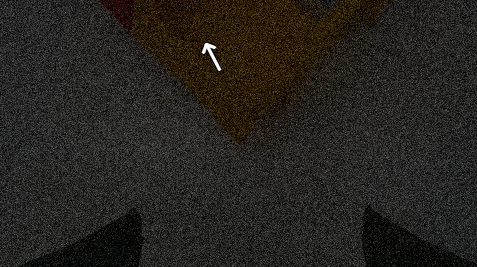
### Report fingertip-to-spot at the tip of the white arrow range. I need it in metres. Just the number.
0.207

